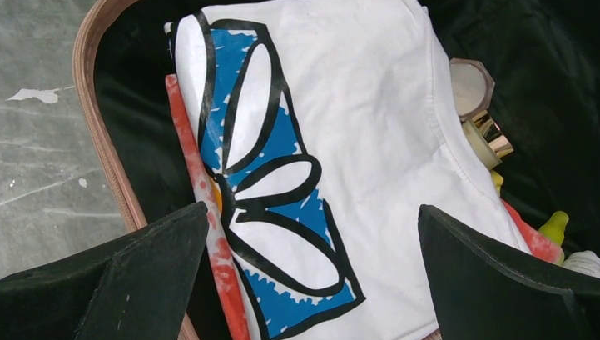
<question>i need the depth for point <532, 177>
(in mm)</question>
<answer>about 368 mm</answer>
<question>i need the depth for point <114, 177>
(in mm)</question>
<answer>about 200 mm</answer>
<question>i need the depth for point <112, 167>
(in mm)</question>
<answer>about 204 mm</answer>
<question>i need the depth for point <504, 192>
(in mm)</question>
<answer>about 388 mm</answer>
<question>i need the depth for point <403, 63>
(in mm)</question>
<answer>about 286 mm</answer>
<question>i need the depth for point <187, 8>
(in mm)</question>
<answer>about 273 mm</answer>
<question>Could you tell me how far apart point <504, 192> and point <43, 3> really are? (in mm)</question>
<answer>about 491 mm</answer>
